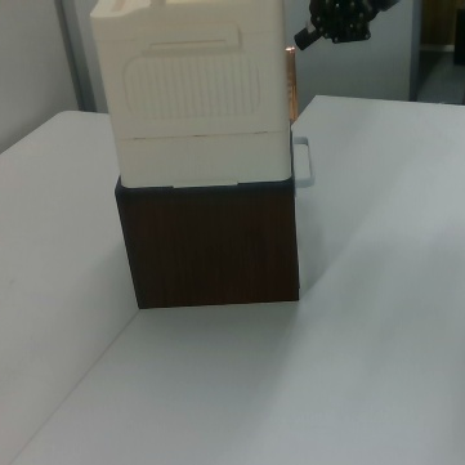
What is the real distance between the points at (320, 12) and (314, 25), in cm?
2.7
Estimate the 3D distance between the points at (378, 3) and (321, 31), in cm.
9.9
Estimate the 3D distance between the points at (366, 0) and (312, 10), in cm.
7.9
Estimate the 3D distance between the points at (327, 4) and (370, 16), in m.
0.065
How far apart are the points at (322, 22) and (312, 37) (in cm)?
3.0
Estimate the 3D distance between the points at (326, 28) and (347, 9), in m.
0.047
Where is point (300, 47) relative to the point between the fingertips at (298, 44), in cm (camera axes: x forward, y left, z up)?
-0.7, -0.4, -0.6
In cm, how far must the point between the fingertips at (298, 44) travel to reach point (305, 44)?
1.5
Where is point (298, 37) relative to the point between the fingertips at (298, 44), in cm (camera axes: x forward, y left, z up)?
-1.6, 0.1, 0.4
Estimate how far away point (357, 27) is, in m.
1.173
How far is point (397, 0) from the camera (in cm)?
110.9
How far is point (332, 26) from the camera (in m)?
1.153
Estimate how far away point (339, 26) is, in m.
1.148
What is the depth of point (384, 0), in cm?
110.0
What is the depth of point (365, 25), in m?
1.171
